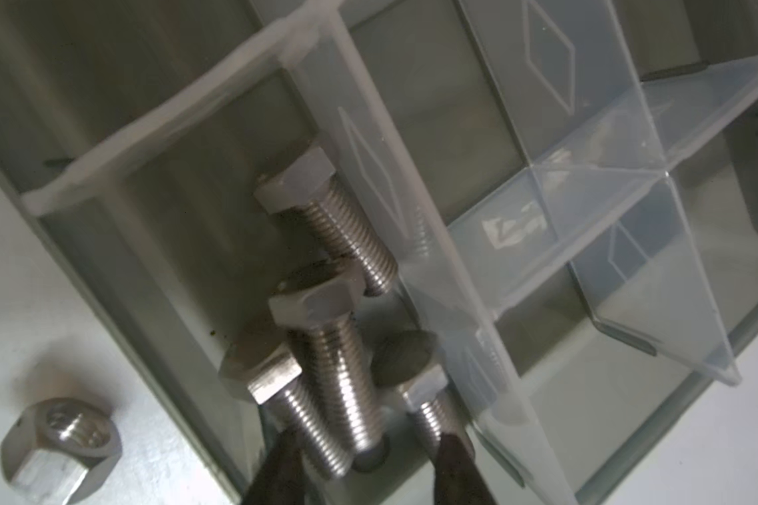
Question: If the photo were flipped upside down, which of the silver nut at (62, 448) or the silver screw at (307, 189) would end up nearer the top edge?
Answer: The silver nut.

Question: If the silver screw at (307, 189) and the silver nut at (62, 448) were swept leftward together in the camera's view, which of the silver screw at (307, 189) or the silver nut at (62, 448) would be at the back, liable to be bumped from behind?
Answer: The silver screw.

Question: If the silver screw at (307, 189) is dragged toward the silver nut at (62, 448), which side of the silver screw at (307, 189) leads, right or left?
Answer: Left.

